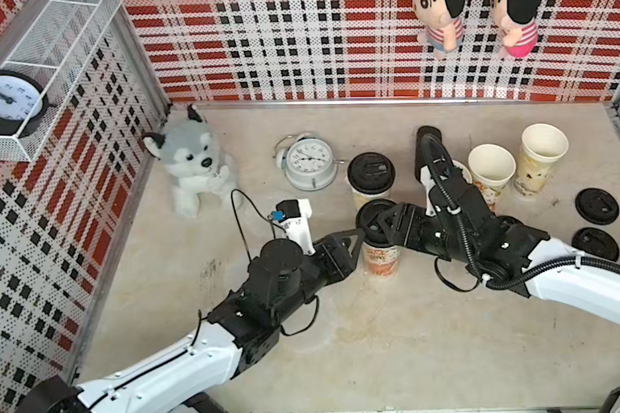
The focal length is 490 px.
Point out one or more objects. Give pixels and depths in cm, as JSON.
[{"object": "white twin-bell alarm clock", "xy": [307, 162], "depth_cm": 106.7}, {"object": "hanging doll pink shirt", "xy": [515, 6], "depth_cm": 95.9}, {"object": "black alarm clock on shelf", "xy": [12, 104], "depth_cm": 65.2}]
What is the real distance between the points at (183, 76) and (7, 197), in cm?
53.3
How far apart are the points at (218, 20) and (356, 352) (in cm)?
76.0
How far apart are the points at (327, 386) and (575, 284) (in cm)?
48.5
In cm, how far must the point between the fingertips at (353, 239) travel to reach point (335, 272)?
10.9
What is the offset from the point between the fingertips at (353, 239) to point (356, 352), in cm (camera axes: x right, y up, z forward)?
0.5, -20.4, 2.9
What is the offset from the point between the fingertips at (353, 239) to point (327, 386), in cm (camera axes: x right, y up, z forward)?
-4.3, -24.5, -1.0
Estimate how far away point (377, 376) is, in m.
0.832
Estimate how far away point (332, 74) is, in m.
1.239
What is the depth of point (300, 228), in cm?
73.9
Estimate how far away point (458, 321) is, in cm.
88.8
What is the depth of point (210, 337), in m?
0.582
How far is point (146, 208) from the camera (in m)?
1.064
